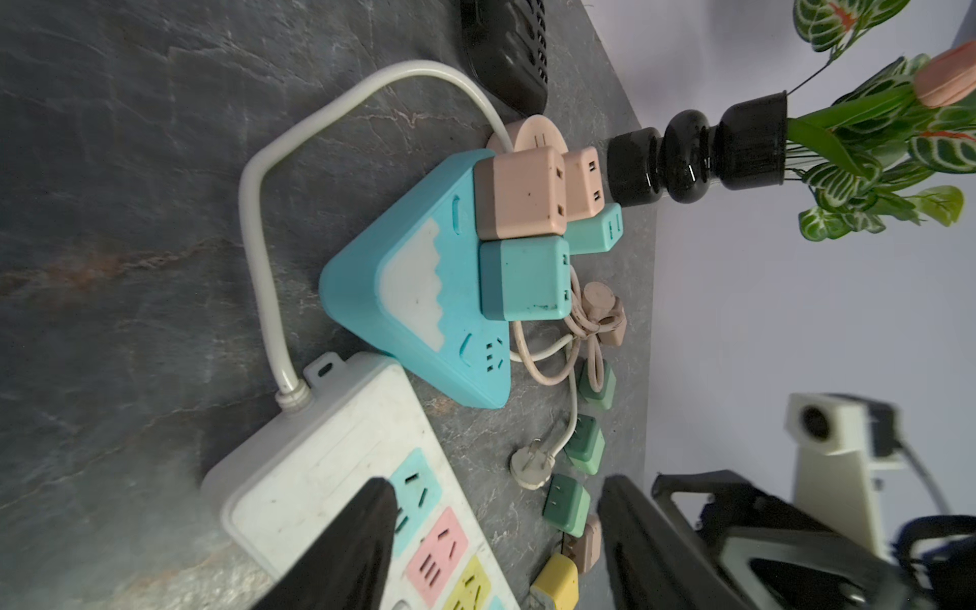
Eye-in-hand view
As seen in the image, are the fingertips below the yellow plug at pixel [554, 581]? Nope.
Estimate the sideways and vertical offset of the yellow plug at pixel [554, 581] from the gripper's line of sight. It needs 56 mm to the right and 260 mm down.
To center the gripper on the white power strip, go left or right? Pretty sure it's left.
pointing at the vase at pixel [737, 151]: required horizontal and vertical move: 266 mm to the right and 56 mm up in the tool frame.
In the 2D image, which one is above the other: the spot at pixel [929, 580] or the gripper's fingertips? In the 2D image, the gripper's fingertips are above the spot at pixel [929, 580].
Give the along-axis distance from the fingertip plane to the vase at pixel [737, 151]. That'd be 337 mm.
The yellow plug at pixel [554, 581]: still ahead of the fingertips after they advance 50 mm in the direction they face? yep
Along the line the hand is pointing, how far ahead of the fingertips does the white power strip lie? Around 17 mm forward.
